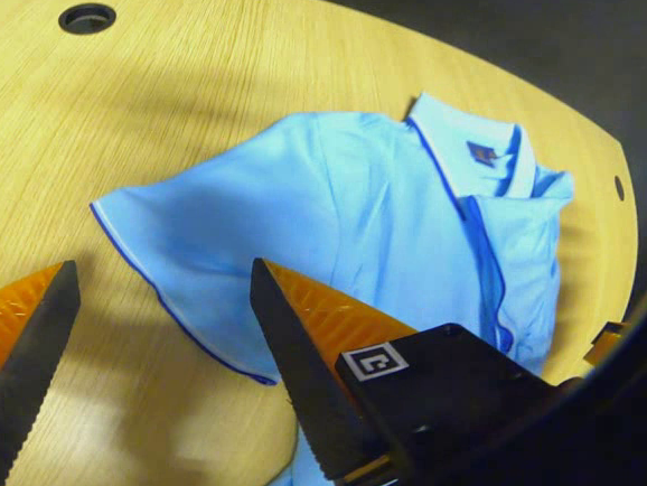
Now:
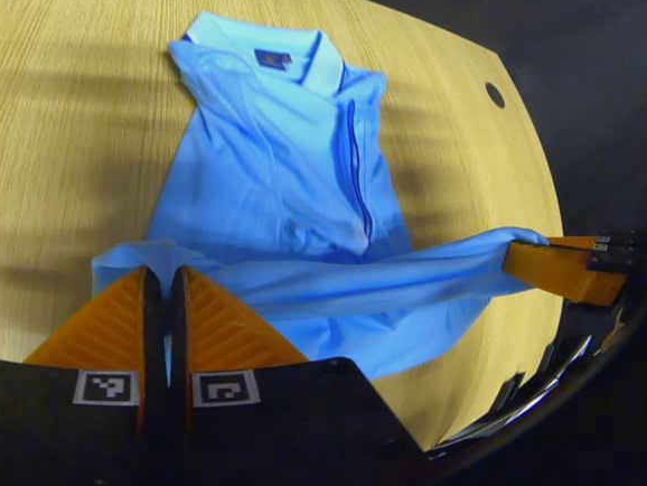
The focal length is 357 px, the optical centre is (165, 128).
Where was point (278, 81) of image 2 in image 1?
[496, 182]
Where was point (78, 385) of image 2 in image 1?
on the gripper
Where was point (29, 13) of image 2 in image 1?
[231, 62]
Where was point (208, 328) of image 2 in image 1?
on the gripper
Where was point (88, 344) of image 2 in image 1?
on the gripper
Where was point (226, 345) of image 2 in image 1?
on the gripper
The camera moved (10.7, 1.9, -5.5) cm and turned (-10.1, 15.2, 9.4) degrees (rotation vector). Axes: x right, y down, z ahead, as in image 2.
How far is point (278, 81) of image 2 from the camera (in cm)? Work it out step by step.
Match in image 1: (496, 182)
Lens distortion: too large to triangulate
Estimated depth ≈ 31.4 cm
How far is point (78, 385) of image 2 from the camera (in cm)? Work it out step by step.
Match in image 1: it moves with the camera, so can't triangulate
Estimated depth ≈ 6.2 cm
